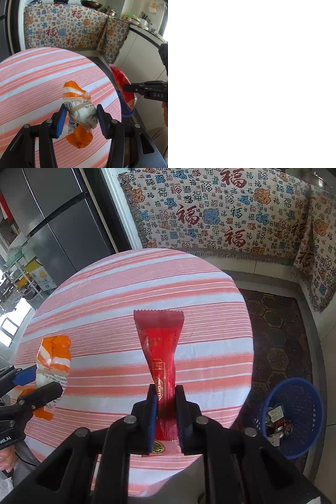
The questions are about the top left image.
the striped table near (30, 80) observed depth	25.1 centimeters
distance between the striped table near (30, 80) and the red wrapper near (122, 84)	29.1 centimeters
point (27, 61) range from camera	31.8 centimeters
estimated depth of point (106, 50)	99.4 centimeters
